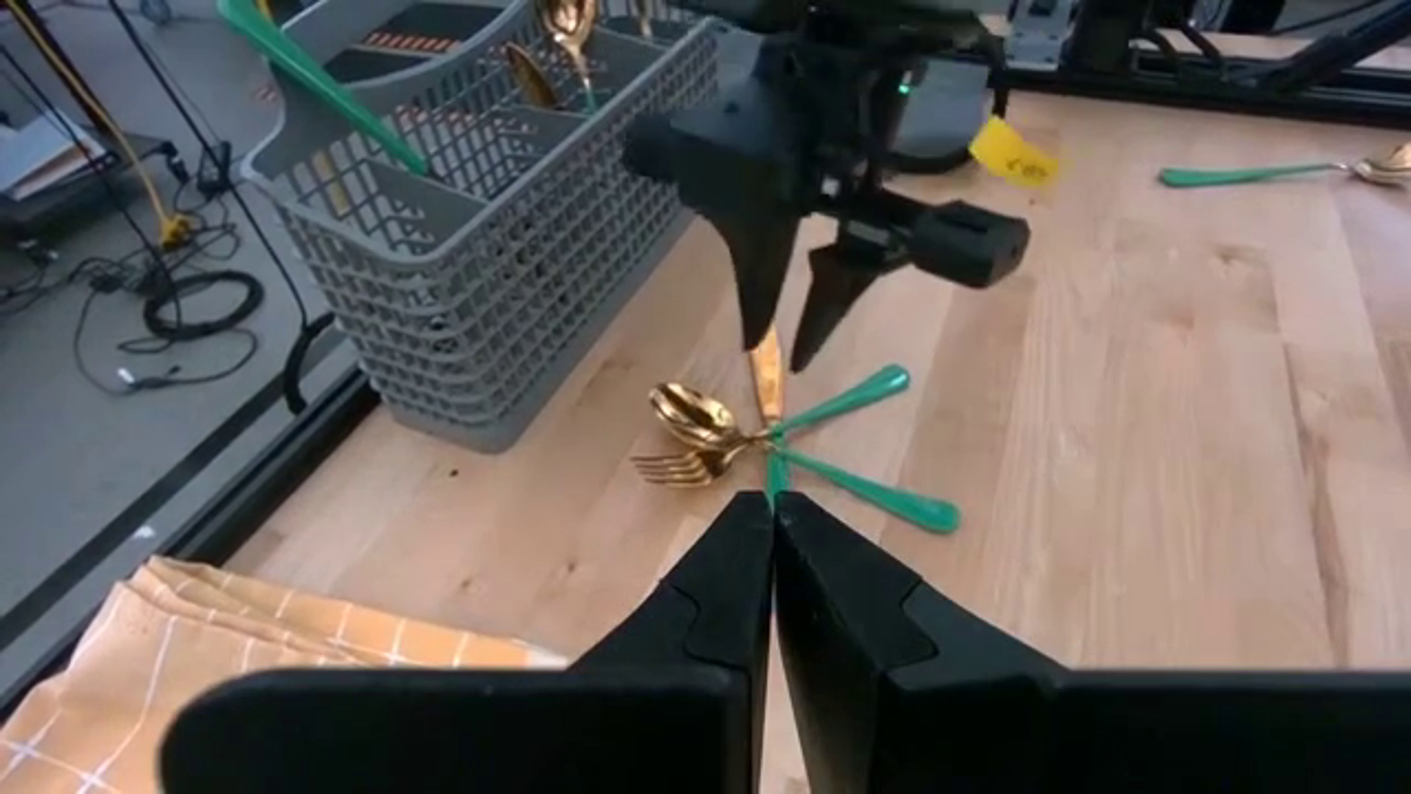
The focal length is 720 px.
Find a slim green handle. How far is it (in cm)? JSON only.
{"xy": [933, 514], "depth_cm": 34.9}
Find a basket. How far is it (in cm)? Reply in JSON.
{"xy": [477, 265], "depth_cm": 34.1}
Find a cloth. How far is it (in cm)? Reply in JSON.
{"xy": [192, 627], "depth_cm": 28.7}
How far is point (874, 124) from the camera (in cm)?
28.1
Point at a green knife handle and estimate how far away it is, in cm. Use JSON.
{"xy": [889, 382], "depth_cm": 41.5}
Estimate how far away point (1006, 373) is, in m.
0.415
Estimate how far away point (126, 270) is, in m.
2.088
